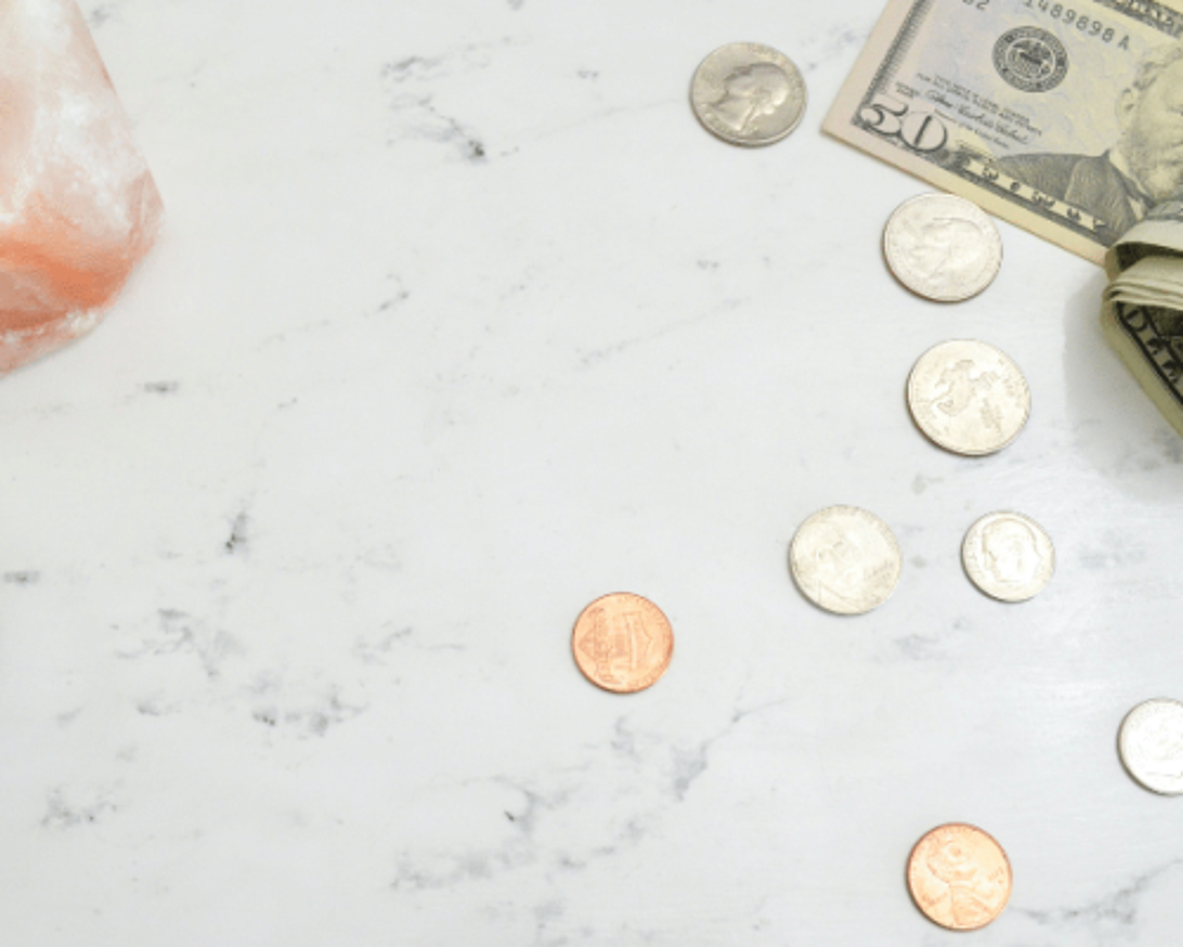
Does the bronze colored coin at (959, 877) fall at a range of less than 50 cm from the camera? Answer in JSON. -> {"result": true}
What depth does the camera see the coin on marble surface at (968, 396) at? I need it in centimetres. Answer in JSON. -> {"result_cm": 29.4}
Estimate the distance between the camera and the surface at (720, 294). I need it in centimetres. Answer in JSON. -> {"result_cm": 30.0}
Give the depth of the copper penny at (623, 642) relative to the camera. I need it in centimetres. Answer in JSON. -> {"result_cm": 28.4}
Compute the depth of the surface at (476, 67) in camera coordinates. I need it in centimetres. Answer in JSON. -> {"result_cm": 31.0}
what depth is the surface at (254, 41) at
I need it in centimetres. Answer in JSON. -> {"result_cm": 31.1}
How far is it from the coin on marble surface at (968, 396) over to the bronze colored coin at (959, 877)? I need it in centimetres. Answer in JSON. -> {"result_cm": 9.0}
